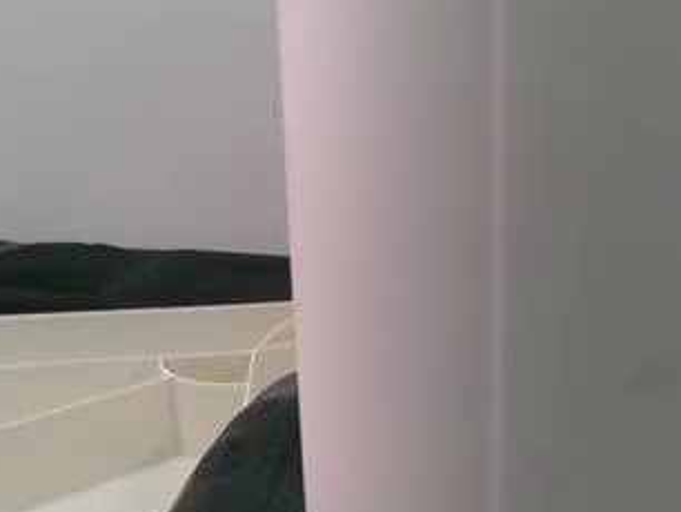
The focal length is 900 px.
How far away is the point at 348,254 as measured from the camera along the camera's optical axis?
56 millimetres

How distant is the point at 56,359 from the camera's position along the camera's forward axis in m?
0.348

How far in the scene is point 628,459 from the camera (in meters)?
0.051

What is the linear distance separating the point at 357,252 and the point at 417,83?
1.1 centimetres

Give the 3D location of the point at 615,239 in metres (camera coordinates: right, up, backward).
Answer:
(0.016, 0.001, -0.051)

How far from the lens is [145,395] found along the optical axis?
33.3 centimetres

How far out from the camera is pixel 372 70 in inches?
2.12

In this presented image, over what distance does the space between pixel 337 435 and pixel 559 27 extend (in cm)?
2.8

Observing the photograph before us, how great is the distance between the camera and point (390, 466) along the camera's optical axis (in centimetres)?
5.4

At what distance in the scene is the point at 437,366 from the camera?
5.3 centimetres

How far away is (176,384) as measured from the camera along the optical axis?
0.337 m

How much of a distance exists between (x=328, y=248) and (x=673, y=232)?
21mm

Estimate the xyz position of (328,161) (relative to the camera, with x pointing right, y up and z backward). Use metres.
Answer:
(-0.001, 0.006, -0.057)

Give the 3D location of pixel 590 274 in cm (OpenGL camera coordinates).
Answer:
(1.5, -0.1, -5.1)

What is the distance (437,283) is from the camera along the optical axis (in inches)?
2.08
